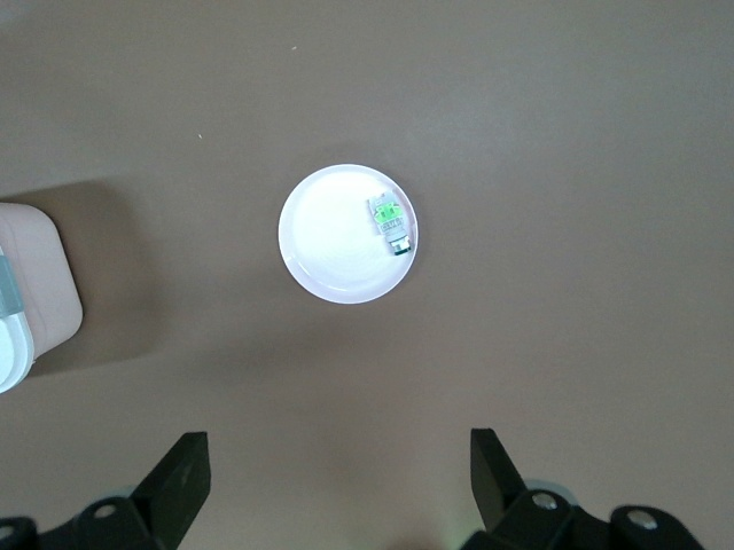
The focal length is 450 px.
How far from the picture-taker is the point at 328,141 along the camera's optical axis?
58.0 cm

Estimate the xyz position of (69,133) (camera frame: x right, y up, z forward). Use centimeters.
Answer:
(-40.1, 19.2, 58.7)

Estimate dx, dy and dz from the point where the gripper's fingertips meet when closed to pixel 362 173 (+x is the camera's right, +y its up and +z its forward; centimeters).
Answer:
(0.2, 19.4, 41.2)

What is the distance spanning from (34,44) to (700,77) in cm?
84.7

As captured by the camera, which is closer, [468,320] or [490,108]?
[490,108]

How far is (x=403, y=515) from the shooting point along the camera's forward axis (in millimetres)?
680

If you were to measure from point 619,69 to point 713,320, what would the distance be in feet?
1.195

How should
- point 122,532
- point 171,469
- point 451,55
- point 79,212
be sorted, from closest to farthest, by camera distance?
point 122,532 → point 171,469 → point 451,55 → point 79,212

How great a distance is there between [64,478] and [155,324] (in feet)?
0.989

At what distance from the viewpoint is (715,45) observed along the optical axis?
0.545m

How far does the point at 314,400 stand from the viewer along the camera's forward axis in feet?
2.126

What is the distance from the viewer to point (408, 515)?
680 millimetres

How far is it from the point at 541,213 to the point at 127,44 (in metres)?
0.581

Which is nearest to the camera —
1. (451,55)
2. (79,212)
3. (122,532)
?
(122,532)

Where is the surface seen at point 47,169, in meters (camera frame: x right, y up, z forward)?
(-0.437, 0.146, 0.596)

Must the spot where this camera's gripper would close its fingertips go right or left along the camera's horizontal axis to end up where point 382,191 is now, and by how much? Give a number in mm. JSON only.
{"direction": "right", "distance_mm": 27}

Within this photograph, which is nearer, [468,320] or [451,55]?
[451,55]

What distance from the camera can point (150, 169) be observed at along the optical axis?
23.33 inches

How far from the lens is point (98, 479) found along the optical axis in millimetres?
683

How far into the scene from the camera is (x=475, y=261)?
0.603m

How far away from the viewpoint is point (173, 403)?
65.6 centimetres

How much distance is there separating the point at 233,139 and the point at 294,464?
1.569 ft

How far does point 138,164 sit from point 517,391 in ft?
2.012

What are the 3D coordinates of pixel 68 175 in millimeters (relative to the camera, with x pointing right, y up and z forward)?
(-410, 137, 597)

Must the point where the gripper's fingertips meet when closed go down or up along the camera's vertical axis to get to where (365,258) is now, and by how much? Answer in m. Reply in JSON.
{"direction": "up", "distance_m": 0.085}

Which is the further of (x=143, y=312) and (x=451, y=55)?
(x=143, y=312)

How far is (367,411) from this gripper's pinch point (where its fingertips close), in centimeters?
50.5
